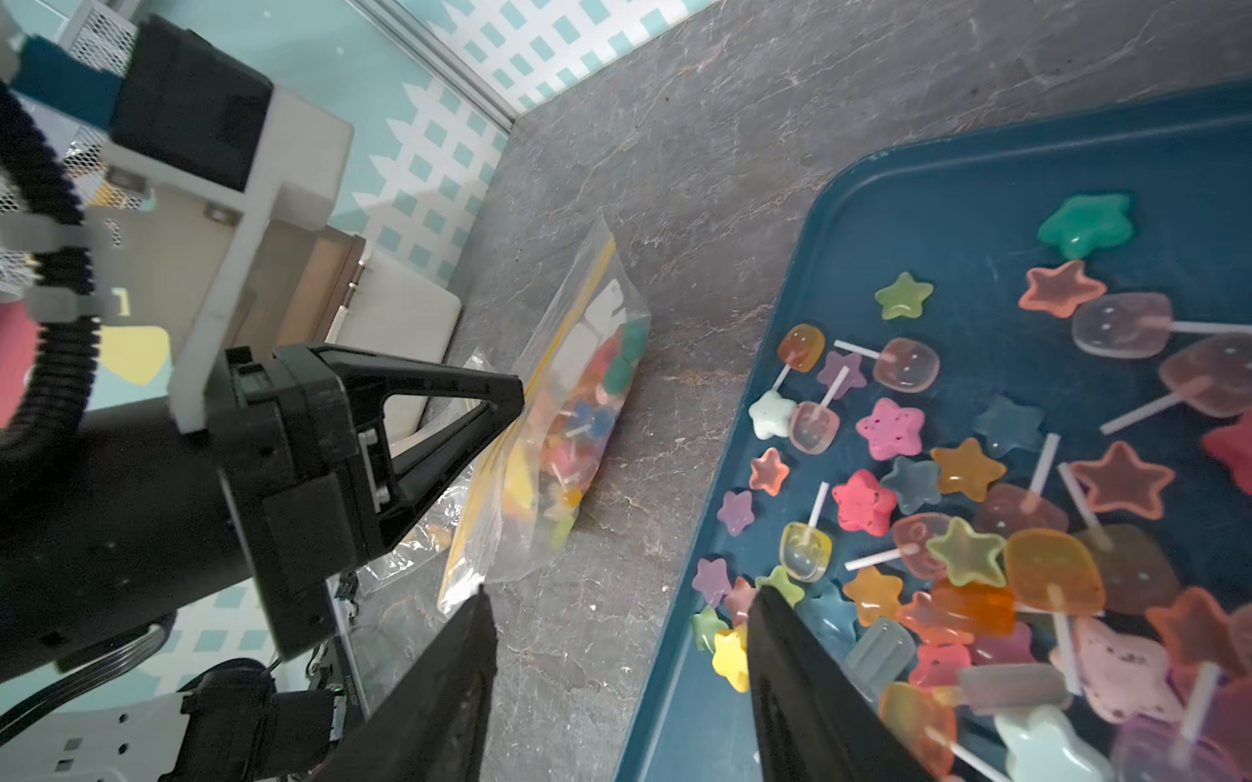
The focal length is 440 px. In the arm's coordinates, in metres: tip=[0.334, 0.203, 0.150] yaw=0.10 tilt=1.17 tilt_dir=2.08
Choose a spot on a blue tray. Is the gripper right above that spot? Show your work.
Blue tray: pixel (936, 210)
Spot straight below the gripper: (842, 646)
Gap right in the picture ≈ 0.089 m
Gap up in the picture ≈ 0.173 m
Picture right, in the arm's axes = (cos(yaw), sin(yaw)) = (cos(0.10), sin(0.10)) = (0.995, 0.100)
Picture up, in the arm's axes = (-sin(yaw), cos(yaw)) = (-0.100, 0.995)
Move = gap right × picture right + gap up × picture up = 0.089 × (0.995, 0.100) + 0.173 × (-0.100, 0.995) = (0.071, 0.181) m
New position = tip + move = (0.334, 0.203) + (0.071, 0.181) = (0.405, 0.384) m
Length of the move = √(0.071² + 0.181²) = 0.194 m
Lined up (within 0.02 m)? 0.194 ≥ 0.02, so no
